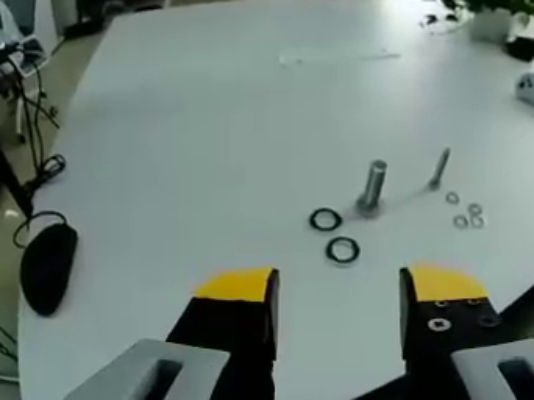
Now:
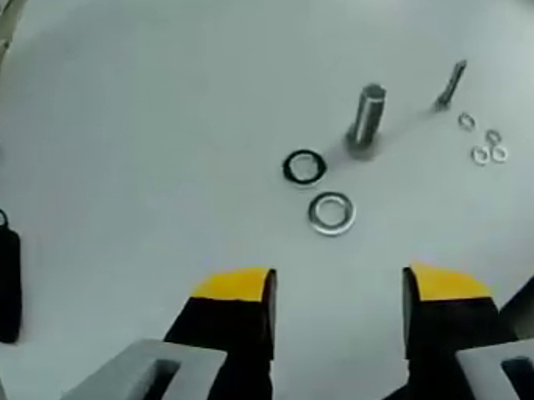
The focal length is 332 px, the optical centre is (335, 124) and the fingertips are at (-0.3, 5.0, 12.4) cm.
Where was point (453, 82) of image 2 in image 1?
[440, 166]
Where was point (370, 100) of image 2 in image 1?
[376, 171]
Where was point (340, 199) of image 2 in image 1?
[350, 242]
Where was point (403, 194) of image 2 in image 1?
[398, 244]
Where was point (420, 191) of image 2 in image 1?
[412, 243]
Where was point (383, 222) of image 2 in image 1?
[382, 261]
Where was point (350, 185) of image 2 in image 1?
[359, 234]
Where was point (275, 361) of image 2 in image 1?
[276, 362]
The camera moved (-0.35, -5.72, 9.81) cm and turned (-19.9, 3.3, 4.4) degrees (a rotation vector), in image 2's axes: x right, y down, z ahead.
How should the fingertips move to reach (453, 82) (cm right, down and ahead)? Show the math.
Same point in image 1: (440, 166)
Lens distortion: too large to triangulate
Depth by eye ≈ 30.3 cm
Right of the camera ≈ 11.3 cm
Down from the camera ≈ -4.0 cm
Offset = (right, down, depth) − fingertips = (11.3, -4.0, 30.3) − (-0.3, 5.0, 12.4) = (11.6, -9.0, 17.9) cm
Would the fingertips close on that exact spot? no
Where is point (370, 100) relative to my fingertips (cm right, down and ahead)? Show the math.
Same point in image 1: (376, 171)
Lens distortion: small
Corrected for the turn = (376, 171) rotated by (19.9, -3.3, -4.4) degrees = (356, 52)
Shift in y = 52 − 100 = -48 px
Pixels from centre = 52 − 124 = -72 px
Depth = (focal length × move down − pixels from centre × move ahead) ÷ shift = (332 × (-5.72) − (-72) × 9.81) ÷ (-48) = (-1899.04 − (-706.32)) ÷ (-48) = -1192.72 ÷ (-48) = 24.8 cm
Right of the camera = (x − centre x) × depth ÷ focal length = (370 − 335) × 24.8 ÷ 332 = 2.6 cm
Down from the camera = (y − centre y) × depth ÷ focal length = (100 − 124) × 24.8 ÷ 332 = -1.8 cm
Offset = (right, down, depth) − fingertips = (2.6, -1.8, 24.8) − (-0.3, 5.0, 12.4) = (2.9, -6.8, 12.4) cm
Would the fingertips close on that exact spot? no
